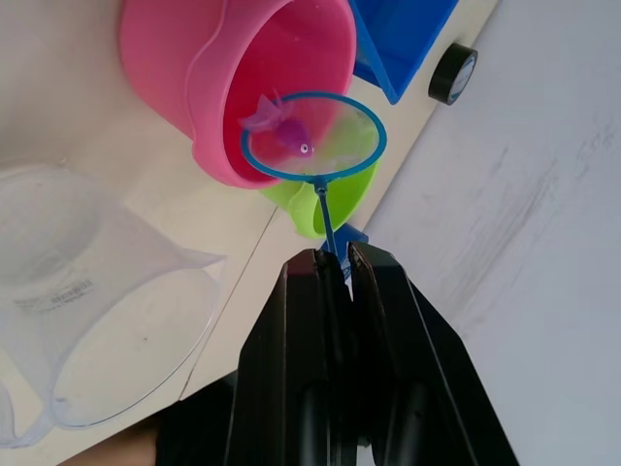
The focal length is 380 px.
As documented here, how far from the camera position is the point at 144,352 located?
20.0cm

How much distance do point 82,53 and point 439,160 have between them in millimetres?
660

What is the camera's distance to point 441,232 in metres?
0.737

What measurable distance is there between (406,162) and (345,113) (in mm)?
590

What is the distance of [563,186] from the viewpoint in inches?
25.57

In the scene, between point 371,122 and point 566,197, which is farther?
point 566,197

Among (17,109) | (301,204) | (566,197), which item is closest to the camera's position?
(17,109)

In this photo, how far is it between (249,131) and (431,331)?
0.455 feet

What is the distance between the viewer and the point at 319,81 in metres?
0.217

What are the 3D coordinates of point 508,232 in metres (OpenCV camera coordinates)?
(0.360, 0.001, 0.687)

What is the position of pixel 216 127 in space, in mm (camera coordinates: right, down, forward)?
(-40, -45, 164)

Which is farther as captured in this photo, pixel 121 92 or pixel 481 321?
pixel 481 321

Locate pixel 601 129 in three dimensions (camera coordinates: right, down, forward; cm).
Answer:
(48.2, -17.0, 62.2)

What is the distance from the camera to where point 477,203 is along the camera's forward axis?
708 millimetres

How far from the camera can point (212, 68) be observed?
149 millimetres

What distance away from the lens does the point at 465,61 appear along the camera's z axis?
587mm

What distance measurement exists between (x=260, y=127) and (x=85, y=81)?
93mm

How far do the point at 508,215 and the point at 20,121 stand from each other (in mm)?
712

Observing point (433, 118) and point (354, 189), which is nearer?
point (354, 189)

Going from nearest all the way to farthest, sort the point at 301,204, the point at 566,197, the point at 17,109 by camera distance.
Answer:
the point at 17,109, the point at 301,204, the point at 566,197

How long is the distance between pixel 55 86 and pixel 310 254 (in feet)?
0.563

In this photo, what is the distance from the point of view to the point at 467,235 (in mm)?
718

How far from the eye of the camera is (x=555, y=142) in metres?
0.651
